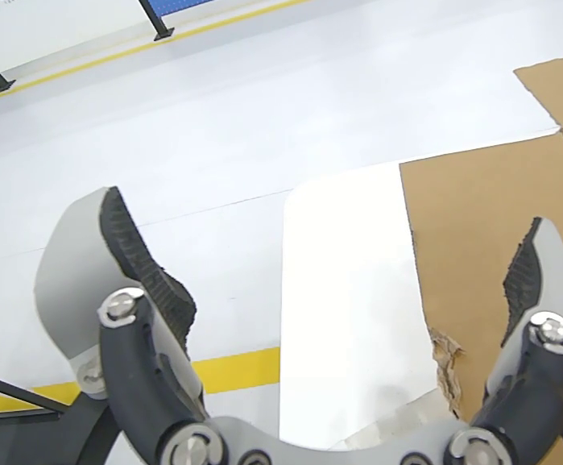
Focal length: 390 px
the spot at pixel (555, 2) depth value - 1.69m
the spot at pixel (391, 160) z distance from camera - 1.40m
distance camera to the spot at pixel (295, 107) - 1.78m
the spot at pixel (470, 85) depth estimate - 1.51m
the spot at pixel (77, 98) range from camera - 2.53m
